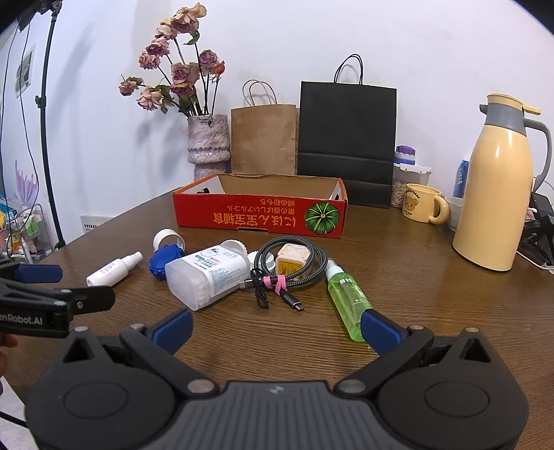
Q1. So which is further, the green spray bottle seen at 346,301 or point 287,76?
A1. Point 287,76 is deeper.

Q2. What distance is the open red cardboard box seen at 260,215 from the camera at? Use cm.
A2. I'd estimate 45.7 centimetres.

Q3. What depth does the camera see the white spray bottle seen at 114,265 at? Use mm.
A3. 302 millimetres.

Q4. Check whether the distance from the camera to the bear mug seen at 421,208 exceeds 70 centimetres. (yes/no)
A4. No

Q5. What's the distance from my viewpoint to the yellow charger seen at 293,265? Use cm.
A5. It's roughly 31.8 centimetres from the lens.

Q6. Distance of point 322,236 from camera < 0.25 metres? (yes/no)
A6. No

